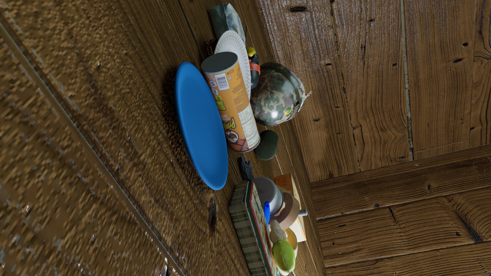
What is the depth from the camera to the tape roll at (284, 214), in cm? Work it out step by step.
Edge pixels: (286, 192), (271, 224)
Physical size across the line of sight ≈ 8.8 cm
Size in the image = √((286 − 271)² + (224 − 192)²) = 35 px
Focal length ≈ 350 px
Distance = focal length × physical size ÷ size in the image = 350 × 8.8 ÷ 35 = 88.0 cm
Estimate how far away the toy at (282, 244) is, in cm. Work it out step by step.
Edge pixels: (275, 219), (288, 273)
Physical size across the line of sight ≈ 12.1 cm
Size in the image = √((288 − 275)² + (273 − 219)²) = 56 px
Distance = focal length × physical size ÷ size in the image = 350 × 12.1 ÷ 56 = 75.6 cm
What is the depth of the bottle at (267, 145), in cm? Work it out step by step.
Edge pixels: (273, 130), (261, 159)
Physical size across the line of sight ≈ 10.6 cm
Size in the image = √((273 − 261)² + (159 − 130)²) = 31 px
Distance = focal length × physical size ÷ size in the image = 350 × 10.6 ÷ 31 = 119.7 cm
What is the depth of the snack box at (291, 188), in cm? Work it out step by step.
Edge pixels: (283, 174), (304, 240)
Physical size across the line of sight ≈ 24.5 cm
Size in the image = √((304 − 283)² + (240 − 174)²) = 69 px
Distance = focal length × physical size ÷ size in the image = 350 × 24.5 ÷ 69 = 124.3 cm
